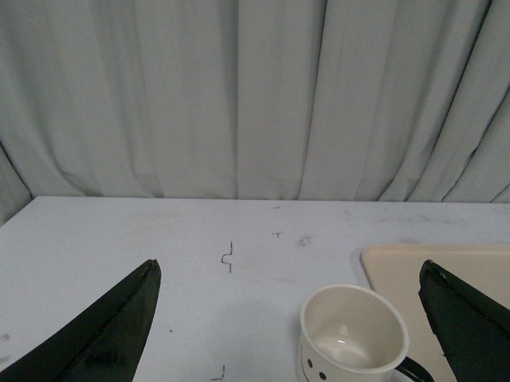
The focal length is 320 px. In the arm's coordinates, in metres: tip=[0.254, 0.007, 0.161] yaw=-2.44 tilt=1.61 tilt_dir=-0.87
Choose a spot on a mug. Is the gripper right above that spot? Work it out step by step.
Mug: pixel (352, 338)
Where the gripper would land: below the image
Gap right in the image: about 0.115 m
Gap up in the image: about 0.166 m
Image right, in the arm's axes = (cos(yaw), sin(yaw)) = (cos(-2.44), sin(-2.44)) = (-0.764, -0.645)
Image up, in the arm's axes = (-sin(yaw), cos(yaw)) = (0.645, -0.764)
Move = gap right * image right + gap up * image up = 0.115 * (-0.764, -0.645) + 0.166 * (0.645, -0.764) = (0.019, -0.201) m
Target = tip + move = (0.254, 0.007) + (0.019, -0.201) = (0.273, -0.194) m
Length of the move = sqrt(0.019^2 + (-0.201)^2) = 0.202 m
Lined up (within 0.02 m)? 0.202 >= 0.02, so no
